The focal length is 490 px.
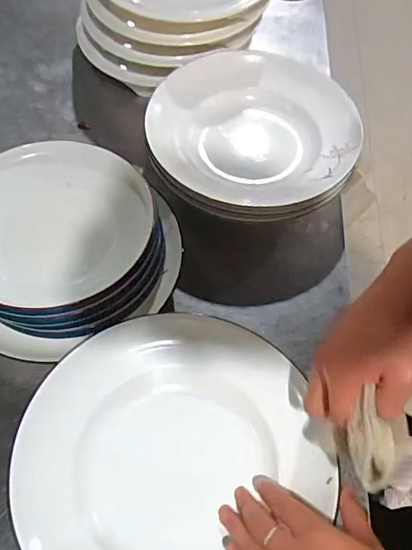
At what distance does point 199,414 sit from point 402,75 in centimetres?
166.6

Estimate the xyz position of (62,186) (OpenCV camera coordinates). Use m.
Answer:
(-0.175, -0.106, 0.604)

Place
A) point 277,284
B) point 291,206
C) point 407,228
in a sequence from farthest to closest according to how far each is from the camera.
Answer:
point 407,228, point 277,284, point 291,206

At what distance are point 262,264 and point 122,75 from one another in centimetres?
38.6

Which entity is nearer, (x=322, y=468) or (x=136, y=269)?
(x=322, y=468)

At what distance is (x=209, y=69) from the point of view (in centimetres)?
77.6

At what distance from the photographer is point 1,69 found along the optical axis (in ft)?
2.894

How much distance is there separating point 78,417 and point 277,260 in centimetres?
40.5

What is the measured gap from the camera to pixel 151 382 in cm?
49.9

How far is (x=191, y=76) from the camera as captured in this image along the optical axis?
76.8 centimetres

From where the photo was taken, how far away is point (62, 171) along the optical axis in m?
0.610

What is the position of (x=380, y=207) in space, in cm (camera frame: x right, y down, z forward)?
(57.4, -21.6, 163.9)

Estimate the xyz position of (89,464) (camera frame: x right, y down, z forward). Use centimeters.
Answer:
(-11.3, 18.2, 45.5)

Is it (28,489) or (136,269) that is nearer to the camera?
(28,489)

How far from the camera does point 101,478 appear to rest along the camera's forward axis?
452 millimetres

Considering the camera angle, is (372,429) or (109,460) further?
(109,460)

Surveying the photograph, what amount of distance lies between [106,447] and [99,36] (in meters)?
0.657

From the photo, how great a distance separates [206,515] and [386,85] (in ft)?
5.459

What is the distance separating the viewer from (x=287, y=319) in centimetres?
62.2

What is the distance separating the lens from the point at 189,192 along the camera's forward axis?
0.646 metres

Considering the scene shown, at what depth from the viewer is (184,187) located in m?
0.648

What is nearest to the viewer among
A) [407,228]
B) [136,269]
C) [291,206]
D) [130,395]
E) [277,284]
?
[130,395]

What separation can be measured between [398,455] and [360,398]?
0.051m
